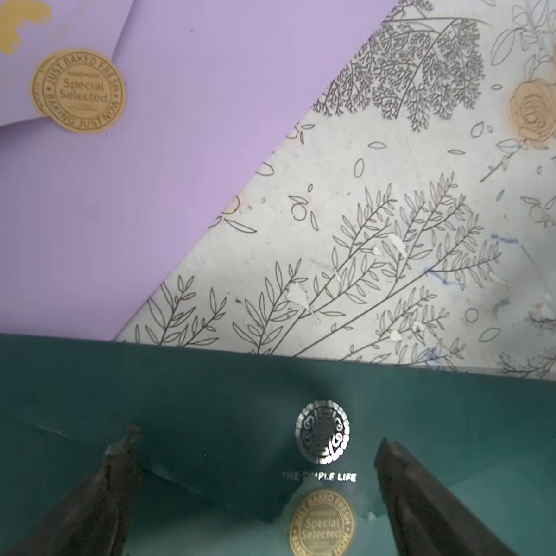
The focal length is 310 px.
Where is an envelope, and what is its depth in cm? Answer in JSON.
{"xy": [56, 394], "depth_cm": 9.4}
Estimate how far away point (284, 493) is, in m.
0.11
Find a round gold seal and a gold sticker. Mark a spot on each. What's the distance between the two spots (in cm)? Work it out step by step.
Round gold seal: at (321, 527), depth ≈ 10.9 cm
Gold sticker: at (77, 79), depth ≈ 10.1 cm
Difference in the image plane ≈ 16.3 cm
Depth difference = 10.9 - 10.1 = 0.8 cm
Total distance = √(difference in the image plane² + depth difference²) = √(16.3² + 0.8²) = 16.3 cm
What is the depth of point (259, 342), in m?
0.11
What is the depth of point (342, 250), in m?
0.12
